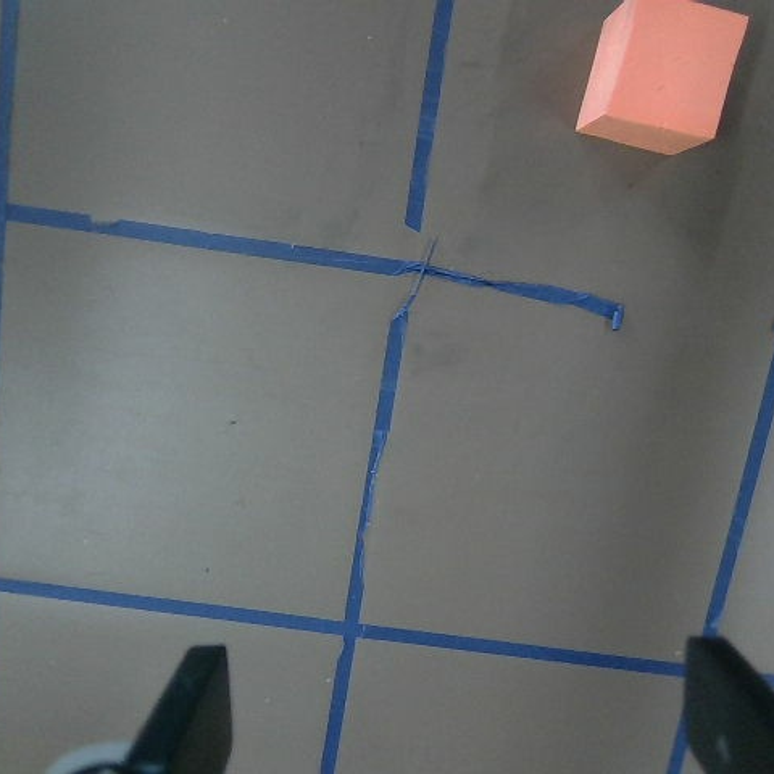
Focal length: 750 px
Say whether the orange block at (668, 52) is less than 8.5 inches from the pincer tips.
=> No
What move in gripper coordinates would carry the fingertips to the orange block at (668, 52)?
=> Right by 4.8 inches, up by 8.0 inches and forward by 9.3 inches
